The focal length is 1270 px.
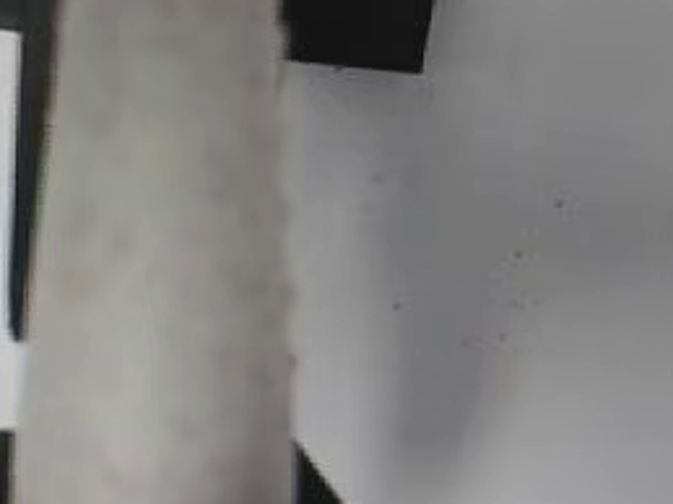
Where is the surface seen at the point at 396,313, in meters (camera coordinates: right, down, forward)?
(0.010, 0.011, 0.232)

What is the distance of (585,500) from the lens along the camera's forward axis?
9.85 inches

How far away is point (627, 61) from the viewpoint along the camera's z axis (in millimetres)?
215

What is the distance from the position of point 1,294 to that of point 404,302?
0.07m

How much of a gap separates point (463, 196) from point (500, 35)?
2.8 centimetres

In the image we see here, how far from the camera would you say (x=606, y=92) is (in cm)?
21.7

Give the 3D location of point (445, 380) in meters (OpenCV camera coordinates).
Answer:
(0.020, 0.024, 0.238)

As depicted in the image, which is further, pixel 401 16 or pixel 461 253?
pixel 461 253

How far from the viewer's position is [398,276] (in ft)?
0.75

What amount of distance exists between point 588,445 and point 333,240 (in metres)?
0.06

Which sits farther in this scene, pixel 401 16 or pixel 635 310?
pixel 635 310

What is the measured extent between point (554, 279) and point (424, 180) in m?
0.03

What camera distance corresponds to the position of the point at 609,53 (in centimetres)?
21.5

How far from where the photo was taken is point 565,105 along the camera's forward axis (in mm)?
218

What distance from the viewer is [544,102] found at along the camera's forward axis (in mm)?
217

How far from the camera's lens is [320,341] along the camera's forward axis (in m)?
0.23

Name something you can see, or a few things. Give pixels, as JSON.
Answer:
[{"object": "pale knife handle", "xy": [159, 206]}]
